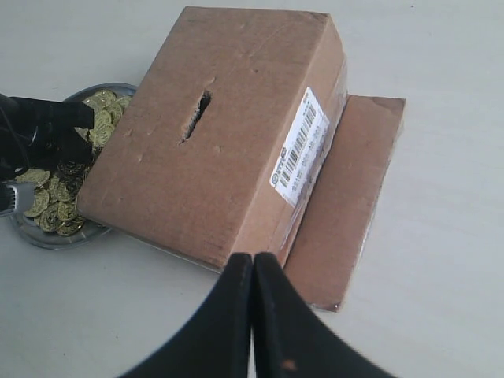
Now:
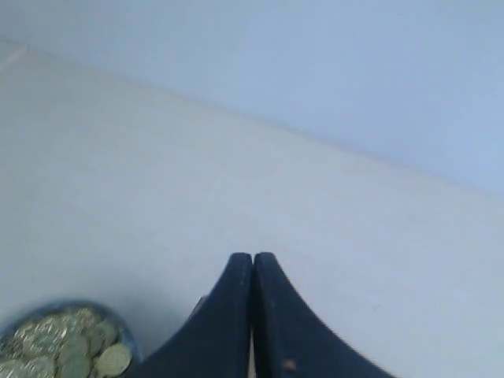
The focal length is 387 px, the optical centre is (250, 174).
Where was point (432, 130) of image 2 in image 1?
out of view
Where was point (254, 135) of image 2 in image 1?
out of view
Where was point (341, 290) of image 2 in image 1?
[359, 17]
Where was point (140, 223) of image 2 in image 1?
[140, 18]
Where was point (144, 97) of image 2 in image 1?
out of view
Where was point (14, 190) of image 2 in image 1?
[24, 26]
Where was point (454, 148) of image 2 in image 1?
out of view
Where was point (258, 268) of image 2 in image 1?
on the gripper
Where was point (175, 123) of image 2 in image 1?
out of view
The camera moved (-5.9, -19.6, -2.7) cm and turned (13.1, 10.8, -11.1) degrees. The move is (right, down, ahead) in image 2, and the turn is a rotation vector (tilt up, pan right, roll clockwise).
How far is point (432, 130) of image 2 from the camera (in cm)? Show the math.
Same point in image 1: out of view, so can't triangulate
Estimated depth ≈ 54.3 cm
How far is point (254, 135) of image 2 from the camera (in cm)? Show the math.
Same point in image 1: out of view, so can't triangulate
Estimated depth ≈ 66.6 cm
